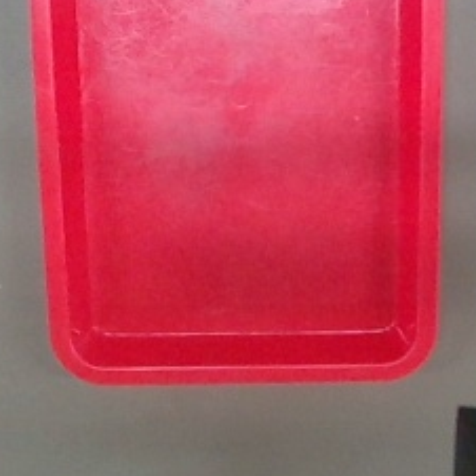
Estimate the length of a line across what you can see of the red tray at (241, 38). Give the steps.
Physical size: about 26.1 cm
Edge pixels: (39, 136), (439, 130)
Size in the image = sqrt((439 - 39)^2 + (136 - 130)^2) = 400 px
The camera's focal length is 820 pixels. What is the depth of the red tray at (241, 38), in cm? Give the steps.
Depth = focal length * physical size / size in the image = 820 * 26.1 / 400 = 53.5 cm
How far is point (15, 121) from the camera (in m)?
0.560
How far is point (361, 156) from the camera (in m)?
0.563
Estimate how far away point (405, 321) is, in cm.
56.7
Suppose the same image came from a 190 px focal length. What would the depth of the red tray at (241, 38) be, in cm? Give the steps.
Depth = focal length * physical size / size in the image = 190 * 26.1 / 400 = 12.4 cm
